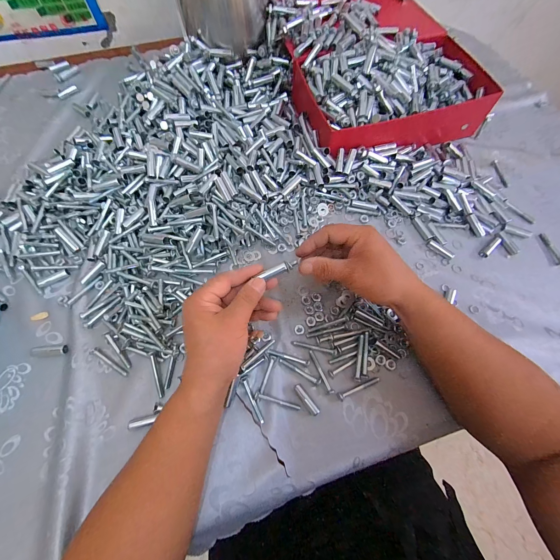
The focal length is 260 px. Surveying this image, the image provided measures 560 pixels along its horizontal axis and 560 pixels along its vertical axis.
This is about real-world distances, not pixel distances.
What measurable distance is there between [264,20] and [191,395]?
0.633m

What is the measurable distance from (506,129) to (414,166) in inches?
9.53

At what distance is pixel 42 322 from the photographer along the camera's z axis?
1.151 feet

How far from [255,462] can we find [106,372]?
21.4 centimetres

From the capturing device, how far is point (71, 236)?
38.6 centimetres

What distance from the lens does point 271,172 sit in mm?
405

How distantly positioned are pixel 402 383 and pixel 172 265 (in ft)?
1.130

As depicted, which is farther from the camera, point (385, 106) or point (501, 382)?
point (385, 106)

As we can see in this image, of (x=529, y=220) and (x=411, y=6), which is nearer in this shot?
(x=529, y=220)

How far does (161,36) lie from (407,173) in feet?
1.993

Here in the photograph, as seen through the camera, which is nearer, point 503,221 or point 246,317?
point 246,317

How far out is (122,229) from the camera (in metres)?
0.388

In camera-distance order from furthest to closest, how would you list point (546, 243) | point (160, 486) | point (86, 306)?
1. point (546, 243)
2. point (86, 306)
3. point (160, 486)

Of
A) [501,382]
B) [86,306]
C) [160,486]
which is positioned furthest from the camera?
[86,306]

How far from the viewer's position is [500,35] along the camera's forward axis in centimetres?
80.8

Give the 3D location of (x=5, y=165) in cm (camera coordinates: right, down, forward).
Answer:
(-47.9, -19.9, 45.7)

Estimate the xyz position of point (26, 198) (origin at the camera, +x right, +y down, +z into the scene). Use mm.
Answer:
(-388, -125, 401)

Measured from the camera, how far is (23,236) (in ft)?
1.280

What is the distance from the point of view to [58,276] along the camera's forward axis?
1.228 ft

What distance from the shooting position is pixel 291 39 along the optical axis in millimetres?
457

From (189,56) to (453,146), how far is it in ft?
1.614

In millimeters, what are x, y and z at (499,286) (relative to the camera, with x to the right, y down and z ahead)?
(315, 10, 377)

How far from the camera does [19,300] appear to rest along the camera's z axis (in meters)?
0.364
